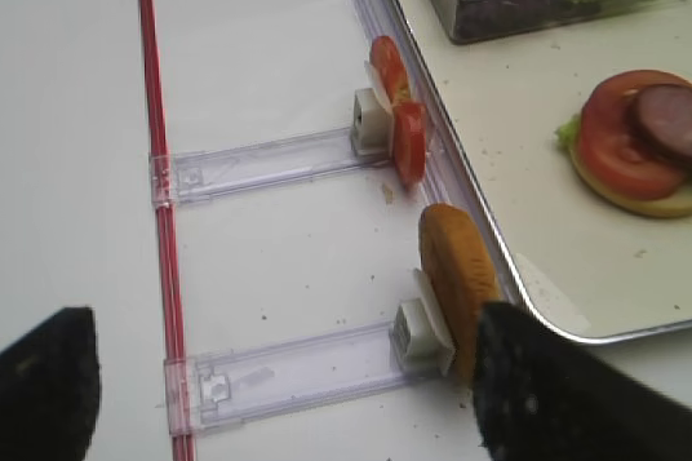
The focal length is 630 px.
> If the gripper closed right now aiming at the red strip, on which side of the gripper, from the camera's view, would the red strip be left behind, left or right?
left
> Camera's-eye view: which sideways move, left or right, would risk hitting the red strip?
left
